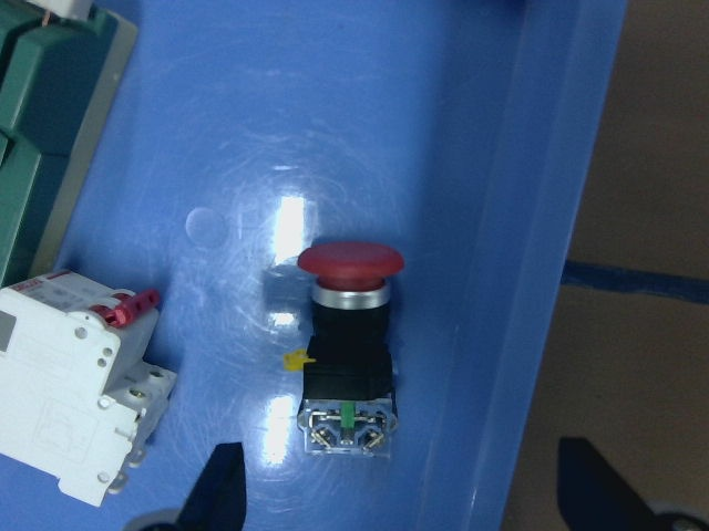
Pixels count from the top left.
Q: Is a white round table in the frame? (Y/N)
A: N
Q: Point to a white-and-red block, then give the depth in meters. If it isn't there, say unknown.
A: (78,387), 0.172 m
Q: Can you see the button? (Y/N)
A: Y
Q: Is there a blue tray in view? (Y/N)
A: Y
